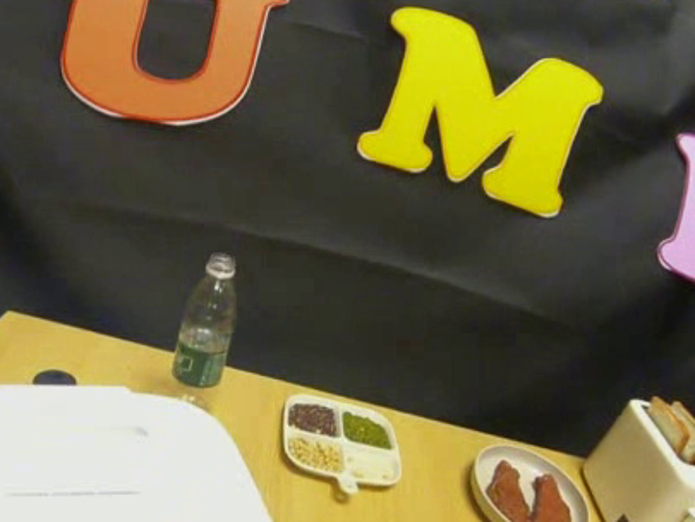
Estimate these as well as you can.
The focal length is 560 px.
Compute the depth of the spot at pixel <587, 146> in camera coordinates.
0.784 m or so.

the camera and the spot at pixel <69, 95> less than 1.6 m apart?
Yep.

